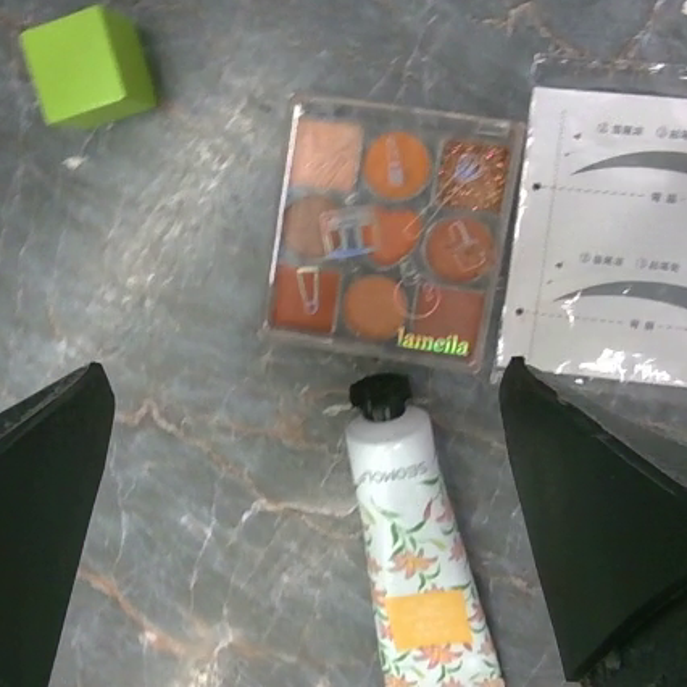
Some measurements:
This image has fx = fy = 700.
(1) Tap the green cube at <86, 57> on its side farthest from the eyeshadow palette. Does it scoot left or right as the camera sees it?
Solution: Right.
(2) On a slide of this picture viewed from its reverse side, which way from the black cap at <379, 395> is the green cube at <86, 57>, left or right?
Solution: Right.
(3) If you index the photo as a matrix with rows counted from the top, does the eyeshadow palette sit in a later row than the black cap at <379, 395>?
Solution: No.
